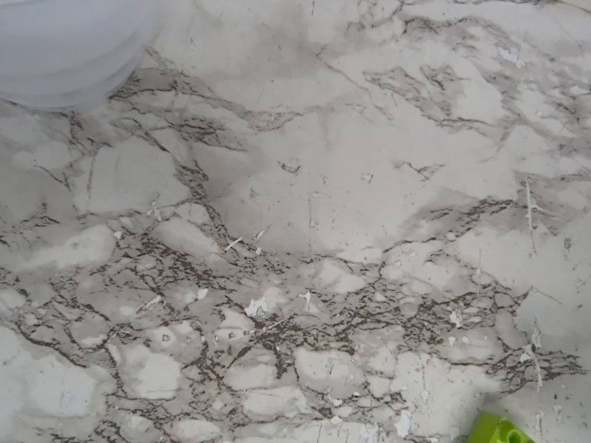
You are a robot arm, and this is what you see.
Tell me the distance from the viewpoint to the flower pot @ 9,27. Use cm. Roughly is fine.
14cm.

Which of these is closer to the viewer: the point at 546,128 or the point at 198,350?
The point at 198,350.

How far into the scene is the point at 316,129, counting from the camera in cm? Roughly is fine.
28cm.

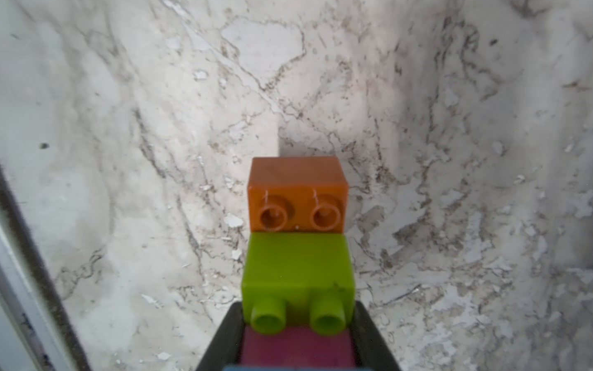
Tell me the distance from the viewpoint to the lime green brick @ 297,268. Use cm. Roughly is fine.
8cm.

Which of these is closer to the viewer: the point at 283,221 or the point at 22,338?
The point at 283,221.

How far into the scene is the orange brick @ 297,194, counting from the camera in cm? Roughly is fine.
9cm.

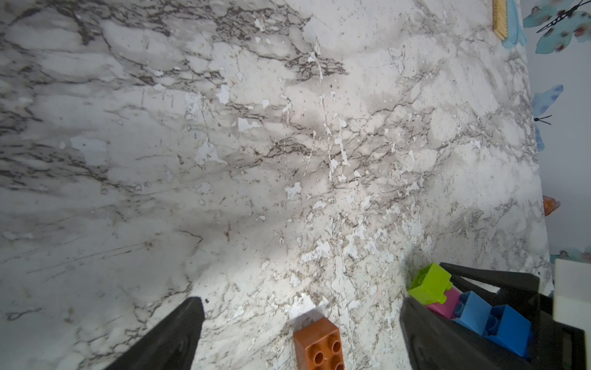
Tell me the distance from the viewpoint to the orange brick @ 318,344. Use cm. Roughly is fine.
15cm.

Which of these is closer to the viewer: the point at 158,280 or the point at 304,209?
The point at 158,280.

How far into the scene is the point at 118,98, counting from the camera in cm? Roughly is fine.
12cm.

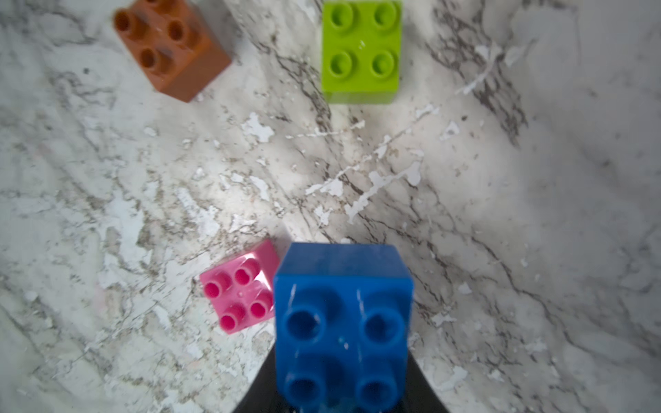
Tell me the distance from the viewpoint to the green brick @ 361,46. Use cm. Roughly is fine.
9cm.

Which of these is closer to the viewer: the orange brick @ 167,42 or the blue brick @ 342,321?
The blue brick.

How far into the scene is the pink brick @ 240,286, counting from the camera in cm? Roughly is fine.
11cm.

